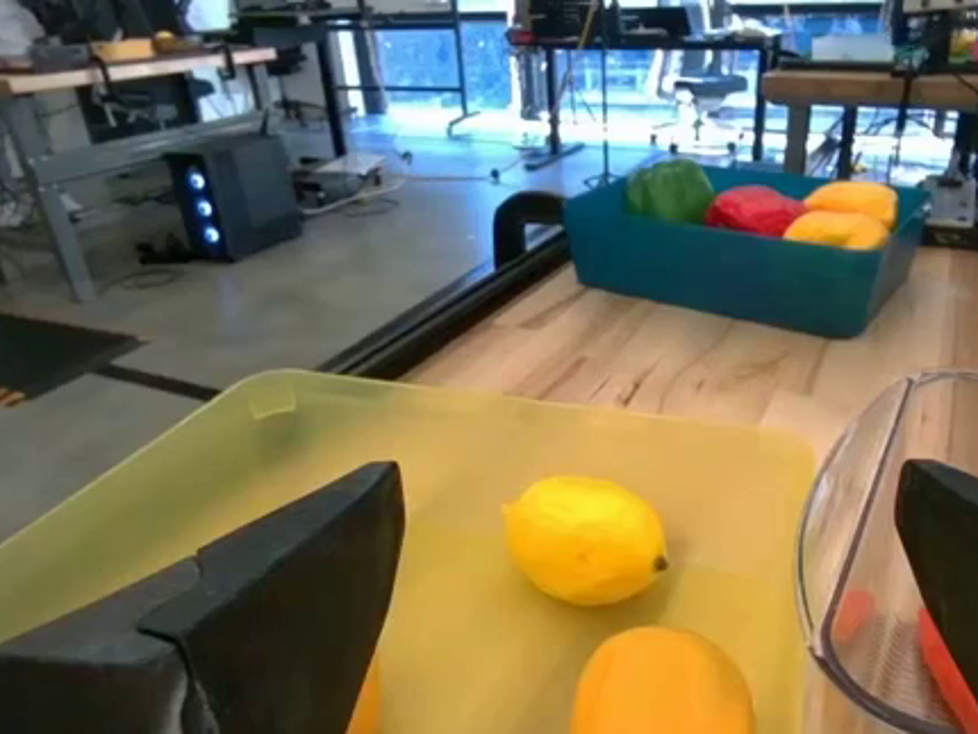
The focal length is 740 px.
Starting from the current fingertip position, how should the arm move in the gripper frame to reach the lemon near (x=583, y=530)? 0.010 m left; 0.094 m down; 0.142 m forward.
